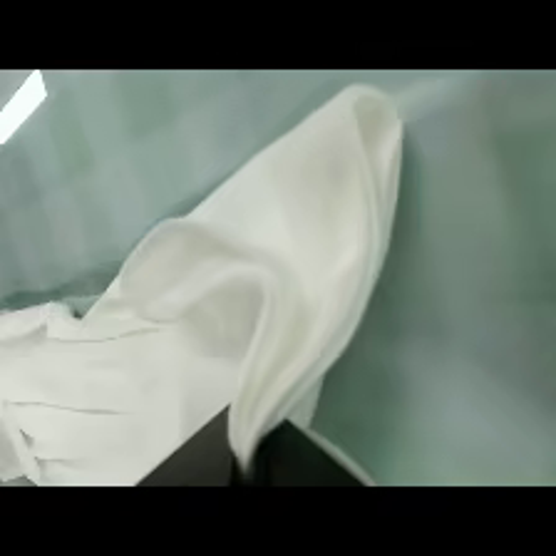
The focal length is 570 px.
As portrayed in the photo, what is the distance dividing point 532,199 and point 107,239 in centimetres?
21.9

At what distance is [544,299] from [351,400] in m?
0.079

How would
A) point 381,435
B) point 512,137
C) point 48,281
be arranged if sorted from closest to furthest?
point 512,137 < point 381,435 < point 48,281

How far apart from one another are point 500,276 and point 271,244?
7.5 cm

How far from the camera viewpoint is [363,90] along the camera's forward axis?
155 mm

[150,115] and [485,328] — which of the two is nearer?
[485,328]

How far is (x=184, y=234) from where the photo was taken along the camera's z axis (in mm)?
235

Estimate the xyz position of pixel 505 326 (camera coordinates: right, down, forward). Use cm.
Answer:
(6.8, 0.5, 14.7)

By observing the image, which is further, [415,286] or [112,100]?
[112,100]

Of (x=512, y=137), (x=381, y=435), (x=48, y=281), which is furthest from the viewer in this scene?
(x=48, y=281)

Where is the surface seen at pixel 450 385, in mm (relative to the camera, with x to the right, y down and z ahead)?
(61, 22, 166)

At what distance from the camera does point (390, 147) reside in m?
0.153

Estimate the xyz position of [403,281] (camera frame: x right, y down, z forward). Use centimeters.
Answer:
(4.7, -0.8, 16.6)

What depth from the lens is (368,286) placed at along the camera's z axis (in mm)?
174

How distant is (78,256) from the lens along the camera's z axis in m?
0.338

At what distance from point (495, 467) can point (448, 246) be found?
0.066m

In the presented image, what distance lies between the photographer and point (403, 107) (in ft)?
0.483

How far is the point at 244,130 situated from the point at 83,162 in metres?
0.129

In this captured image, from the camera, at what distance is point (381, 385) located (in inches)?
7.32

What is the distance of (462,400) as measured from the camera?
0.164 m

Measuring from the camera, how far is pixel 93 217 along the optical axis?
0.306 metres

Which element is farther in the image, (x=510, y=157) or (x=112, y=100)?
(x=112, y=100)

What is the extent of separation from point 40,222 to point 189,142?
0.182 m
